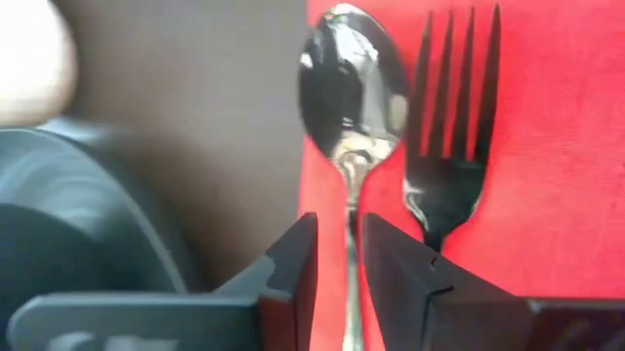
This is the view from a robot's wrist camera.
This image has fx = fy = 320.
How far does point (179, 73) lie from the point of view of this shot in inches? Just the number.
6.0
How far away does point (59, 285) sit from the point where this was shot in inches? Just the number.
5.0
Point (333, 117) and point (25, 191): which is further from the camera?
point (25, 191)
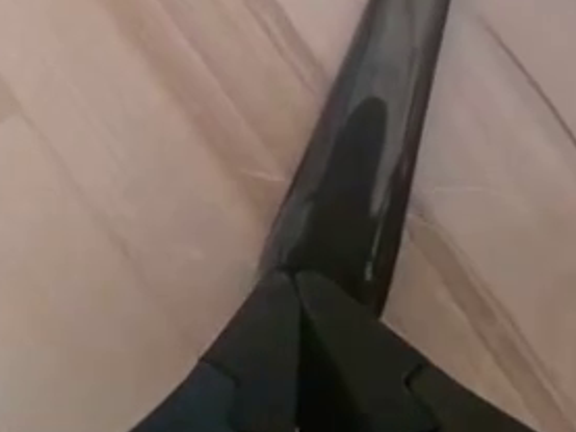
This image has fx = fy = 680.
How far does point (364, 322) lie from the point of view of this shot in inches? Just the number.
3.2
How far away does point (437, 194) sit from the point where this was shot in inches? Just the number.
4.4
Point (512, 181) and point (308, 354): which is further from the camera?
point (512, 181)
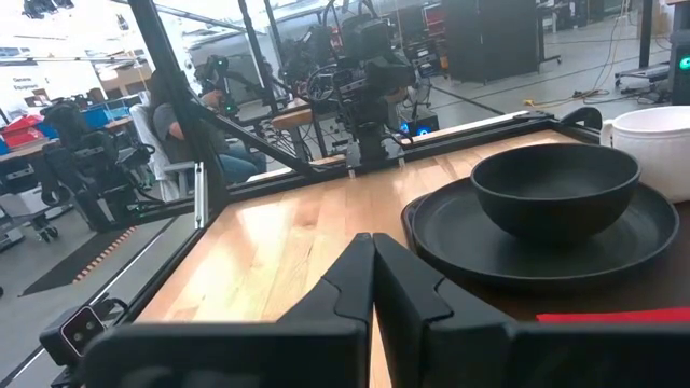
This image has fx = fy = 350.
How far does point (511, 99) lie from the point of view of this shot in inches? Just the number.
175.7
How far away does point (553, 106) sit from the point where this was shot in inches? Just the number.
156.2
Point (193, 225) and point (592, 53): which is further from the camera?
point (592, 53)
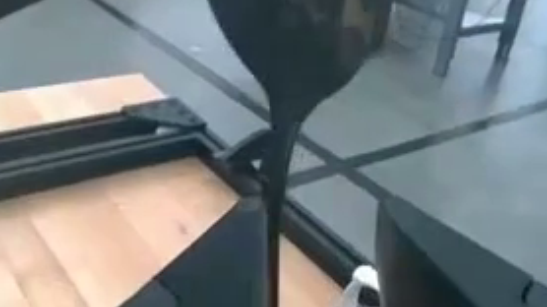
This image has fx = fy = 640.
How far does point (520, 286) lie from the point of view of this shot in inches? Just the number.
2.9
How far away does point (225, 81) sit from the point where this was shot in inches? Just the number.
125.1
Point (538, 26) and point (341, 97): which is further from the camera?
point (538, 26)
